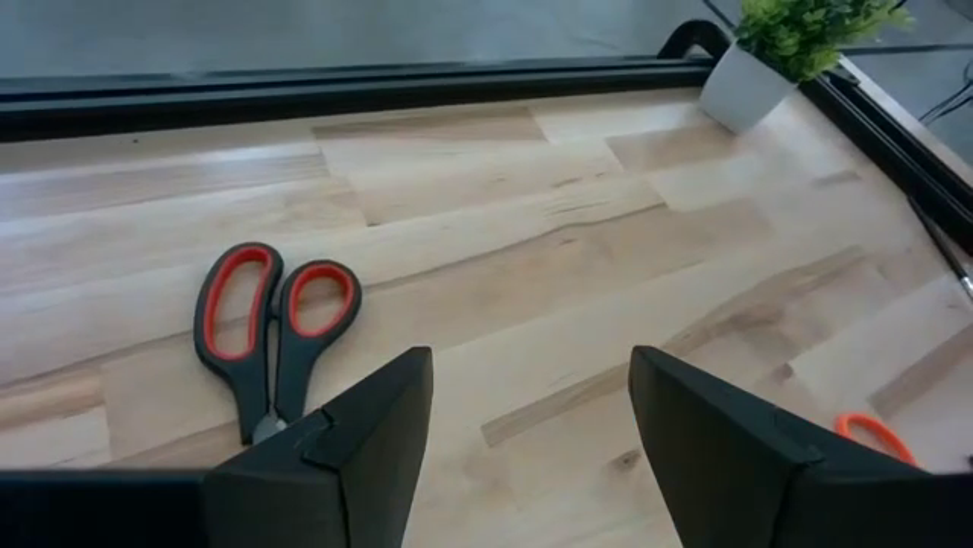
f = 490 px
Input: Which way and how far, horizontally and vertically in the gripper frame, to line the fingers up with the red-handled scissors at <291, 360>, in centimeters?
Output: 10.4 centimeters to the left, then 5.8 centimeters down.
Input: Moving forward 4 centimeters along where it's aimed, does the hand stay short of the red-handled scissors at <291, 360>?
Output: Yes.
